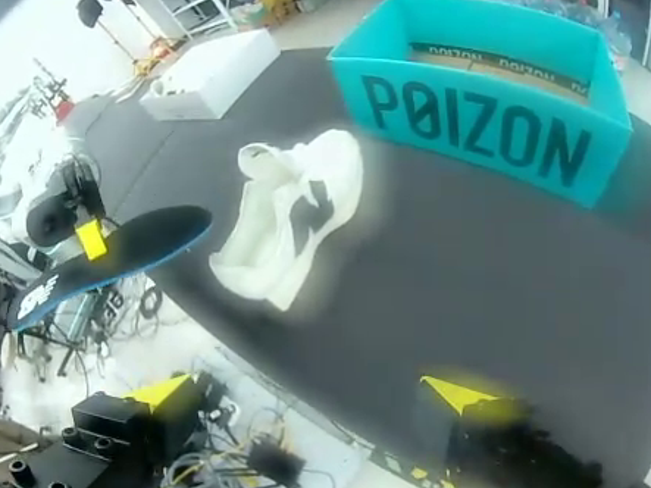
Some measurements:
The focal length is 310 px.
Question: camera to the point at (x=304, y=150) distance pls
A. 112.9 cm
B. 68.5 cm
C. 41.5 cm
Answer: C

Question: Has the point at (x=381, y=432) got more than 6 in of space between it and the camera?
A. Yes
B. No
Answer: A

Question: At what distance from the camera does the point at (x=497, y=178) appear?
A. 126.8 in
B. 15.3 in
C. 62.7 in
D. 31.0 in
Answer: B

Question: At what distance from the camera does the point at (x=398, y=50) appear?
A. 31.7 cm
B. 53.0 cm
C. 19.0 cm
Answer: B

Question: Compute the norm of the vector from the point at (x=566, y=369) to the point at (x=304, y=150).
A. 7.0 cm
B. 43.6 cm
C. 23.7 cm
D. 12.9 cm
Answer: B

